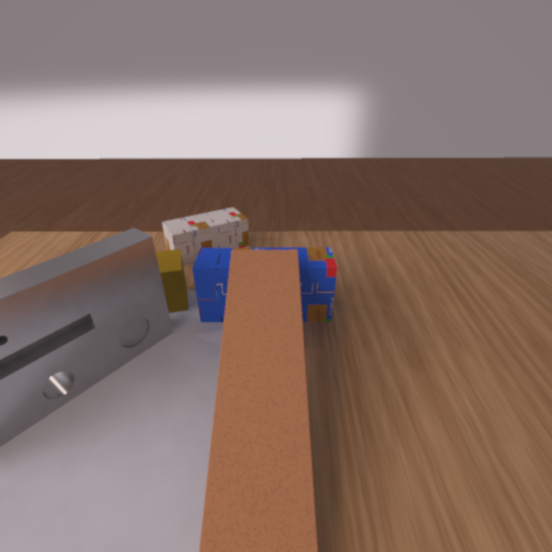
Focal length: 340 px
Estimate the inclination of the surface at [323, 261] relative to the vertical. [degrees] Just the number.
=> 90
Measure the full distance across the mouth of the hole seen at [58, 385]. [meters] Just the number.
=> 0.022
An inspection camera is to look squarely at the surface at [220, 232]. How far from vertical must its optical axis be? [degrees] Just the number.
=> 90
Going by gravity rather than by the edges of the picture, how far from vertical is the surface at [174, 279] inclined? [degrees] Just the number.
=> 0
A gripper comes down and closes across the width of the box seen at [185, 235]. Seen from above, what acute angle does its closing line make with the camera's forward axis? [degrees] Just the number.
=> 30
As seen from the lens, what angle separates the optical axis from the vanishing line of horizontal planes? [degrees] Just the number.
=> 33
